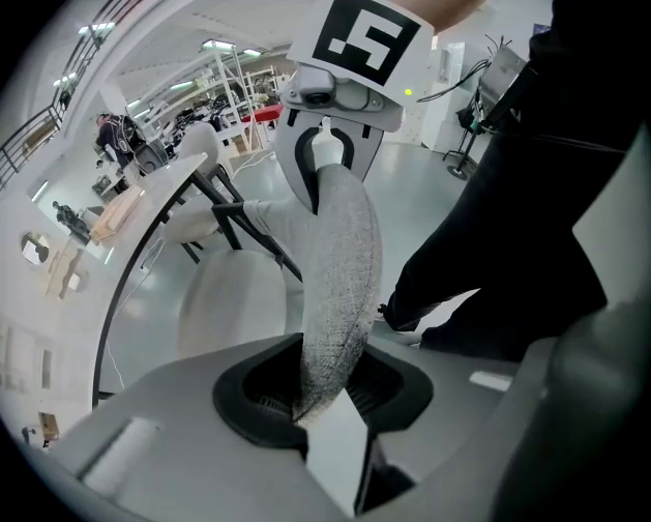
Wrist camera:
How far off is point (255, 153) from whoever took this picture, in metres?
The camera is 1.913 m from point (255, 153).

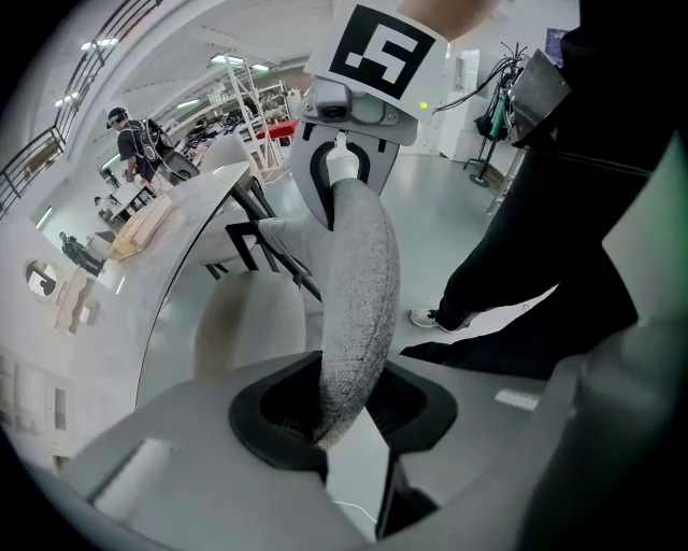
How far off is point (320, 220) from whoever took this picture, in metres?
The camera is 0.173 m from point (320, 220).

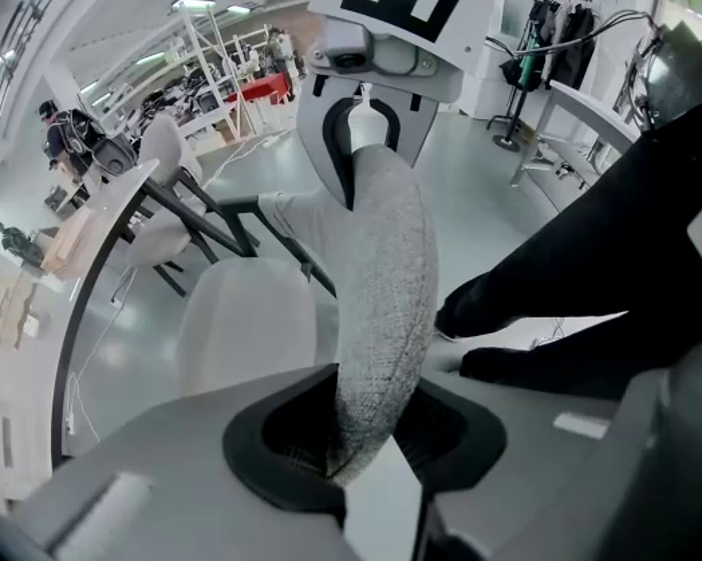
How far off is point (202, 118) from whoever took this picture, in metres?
The camera is 1.739 m from point (202, 118).

